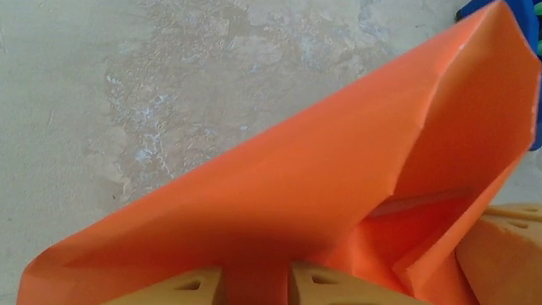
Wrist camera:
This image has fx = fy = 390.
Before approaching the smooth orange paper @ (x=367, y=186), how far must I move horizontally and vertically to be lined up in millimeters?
23 to the right, then 29 up

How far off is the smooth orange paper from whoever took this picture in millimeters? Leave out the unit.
79

